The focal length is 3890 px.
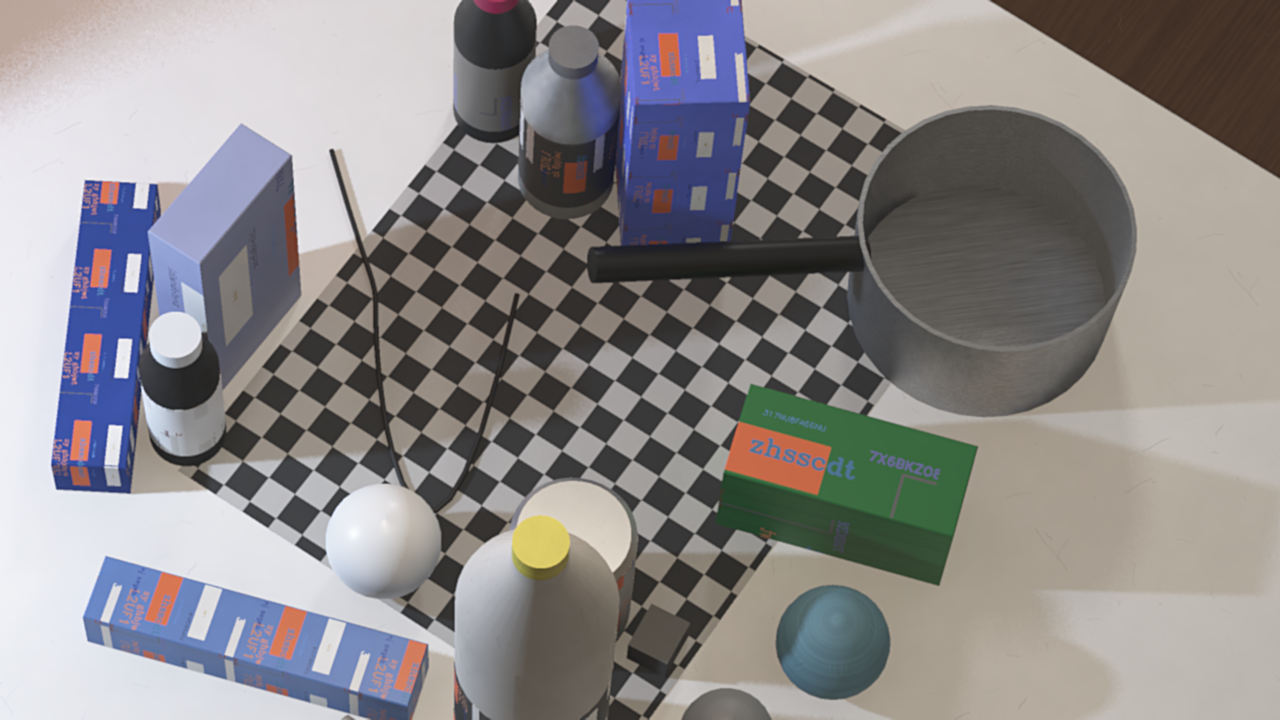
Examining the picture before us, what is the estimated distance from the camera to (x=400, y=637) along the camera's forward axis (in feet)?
7.465

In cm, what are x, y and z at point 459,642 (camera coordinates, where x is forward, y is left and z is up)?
(209.0, 9.7, -15.2)

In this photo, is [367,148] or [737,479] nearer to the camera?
[737,479]

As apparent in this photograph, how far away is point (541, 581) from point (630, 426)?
38.0 centimetres

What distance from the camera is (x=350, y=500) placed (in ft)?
7.520

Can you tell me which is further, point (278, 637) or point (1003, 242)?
point (1003, 242)

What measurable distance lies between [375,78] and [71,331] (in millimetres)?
274

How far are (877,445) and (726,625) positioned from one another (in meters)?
0.142

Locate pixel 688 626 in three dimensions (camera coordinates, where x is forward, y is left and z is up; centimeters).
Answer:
(230.5, -2.9, -15.8)

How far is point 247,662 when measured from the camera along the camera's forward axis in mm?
2264

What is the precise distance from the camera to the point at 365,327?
2408 mm

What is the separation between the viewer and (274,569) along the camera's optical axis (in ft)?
7.652

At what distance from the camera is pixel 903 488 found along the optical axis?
2294 mm

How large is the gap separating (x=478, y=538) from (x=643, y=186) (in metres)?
0.236

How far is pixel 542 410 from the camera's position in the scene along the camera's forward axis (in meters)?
2.388

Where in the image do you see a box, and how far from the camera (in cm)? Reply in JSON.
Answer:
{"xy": [255, 642], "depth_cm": 227.0}

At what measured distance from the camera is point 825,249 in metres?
2.335
